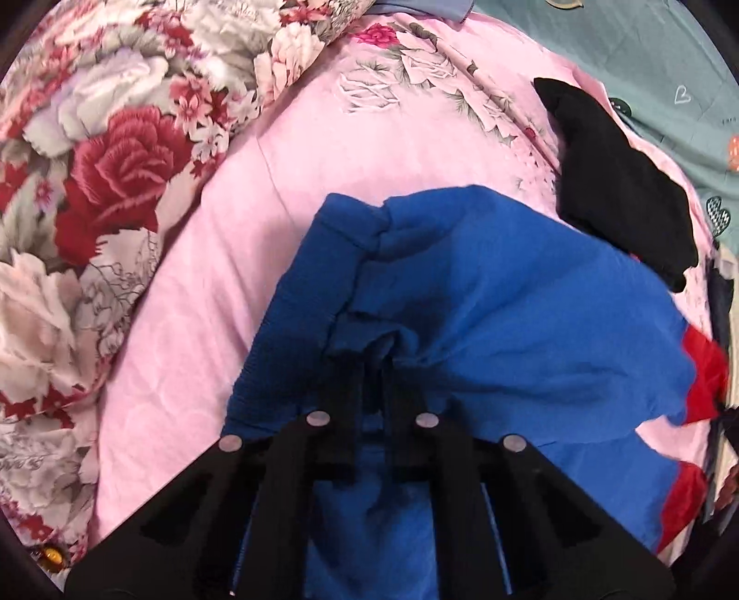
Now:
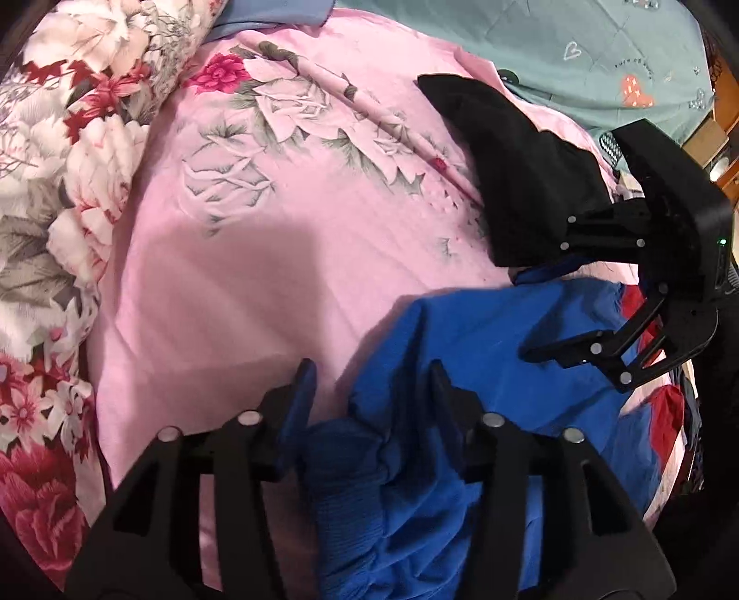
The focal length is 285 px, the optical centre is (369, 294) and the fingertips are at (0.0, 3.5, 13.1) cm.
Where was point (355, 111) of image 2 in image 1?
[474, 84]
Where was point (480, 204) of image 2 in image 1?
[558, 173]
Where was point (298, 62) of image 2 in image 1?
[437, 41]
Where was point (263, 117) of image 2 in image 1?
[404, 67]
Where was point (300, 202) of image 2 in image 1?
[414, 117]
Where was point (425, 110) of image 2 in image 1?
[533, 101]
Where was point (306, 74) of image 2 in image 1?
[442, 51]
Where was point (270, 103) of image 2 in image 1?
[411, 61]
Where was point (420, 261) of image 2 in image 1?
[493, 180]
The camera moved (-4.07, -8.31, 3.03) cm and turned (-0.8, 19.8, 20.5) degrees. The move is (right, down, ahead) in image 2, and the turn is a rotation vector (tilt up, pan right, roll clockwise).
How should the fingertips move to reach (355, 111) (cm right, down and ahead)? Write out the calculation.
In image 1: (474, 84)
Lens distortion: too large to triangulate
Depth by eye ~ 19.5 cm
Right of the camera ~ -1.1 cm
Down from the camera ~ -14.7 cm
Offset = (right, down, depth) - fingertips = (-1.1, -14.7, 19.5) - (0.0, 3.5, 13.1) = (-1.1, -18.2, 6.4) cm
If I closed now, would that point be between the fingertips? no
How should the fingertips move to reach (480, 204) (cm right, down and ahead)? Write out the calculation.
In image 1: (558, 173)
Lens distortion: too large to triangulate
Depth by eye ~ 21.0 cm
Right of the camera ~ 9.0 cm
Down from the camera ~ -7.3 cm
Offset = (right, down, depth) - fingertips = (9.0, -7.3, 21.0) - (0.0, 3.5, 13.1) = (9.0, -10.8, 7.9) cm
If I closed now, would that point be between the fingertips? no
